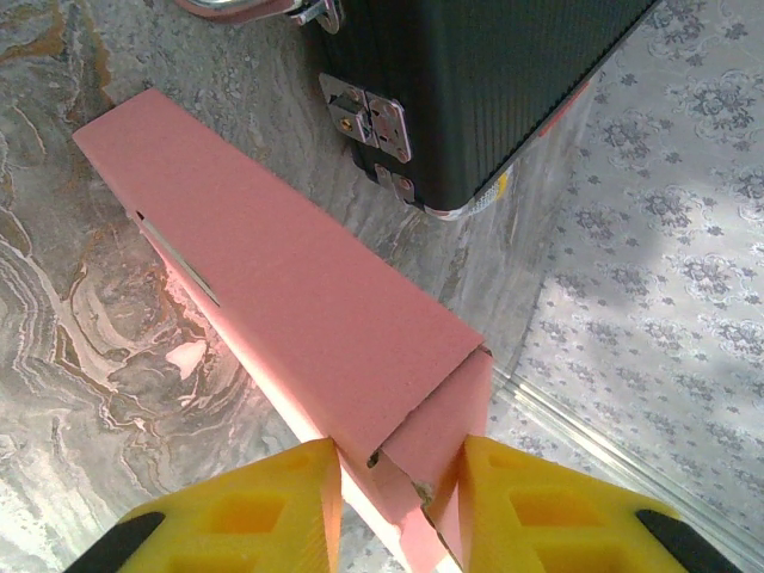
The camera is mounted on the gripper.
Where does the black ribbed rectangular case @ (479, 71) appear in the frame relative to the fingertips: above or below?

above

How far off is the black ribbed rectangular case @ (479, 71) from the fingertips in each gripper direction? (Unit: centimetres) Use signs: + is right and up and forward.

[+2.7, +7.0, +10.0]

